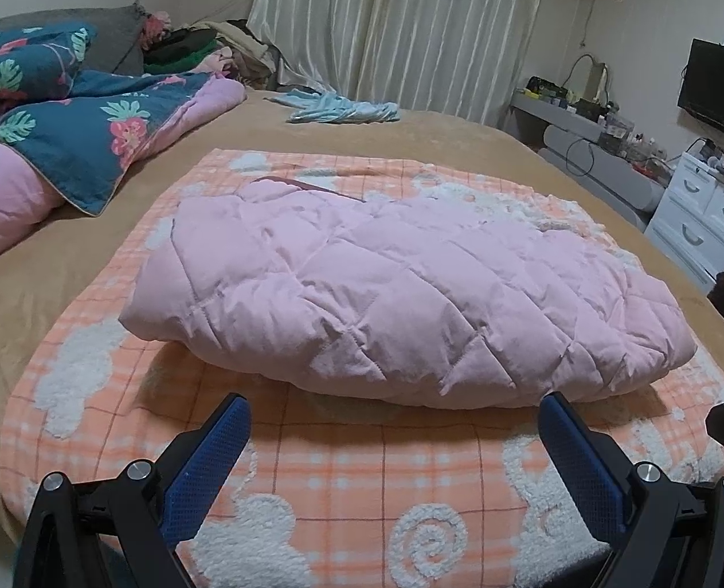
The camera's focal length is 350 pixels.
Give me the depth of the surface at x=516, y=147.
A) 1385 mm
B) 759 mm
A) 1385 mm
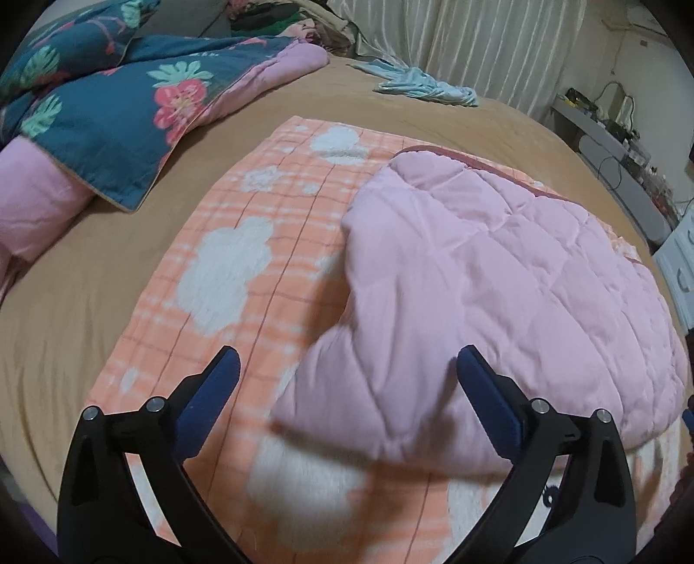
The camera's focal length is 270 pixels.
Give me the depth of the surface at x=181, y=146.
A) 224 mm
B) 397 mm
B) 397 mm
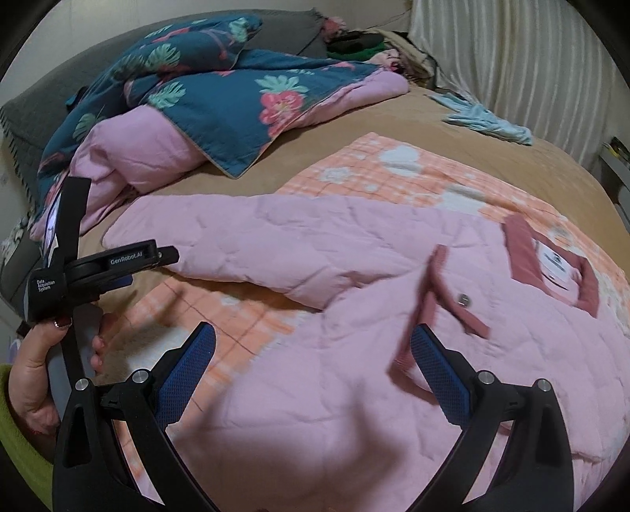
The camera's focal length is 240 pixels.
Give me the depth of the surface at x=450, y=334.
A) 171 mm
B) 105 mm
A) 171 mm
